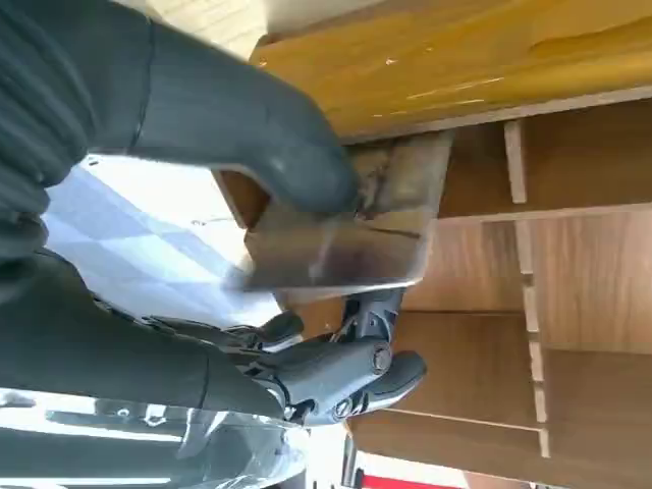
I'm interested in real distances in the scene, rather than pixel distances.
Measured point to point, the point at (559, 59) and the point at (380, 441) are 19 cm apart.
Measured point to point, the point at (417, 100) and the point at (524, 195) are 4 cm apart.
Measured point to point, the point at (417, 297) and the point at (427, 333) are 2 cm apart.
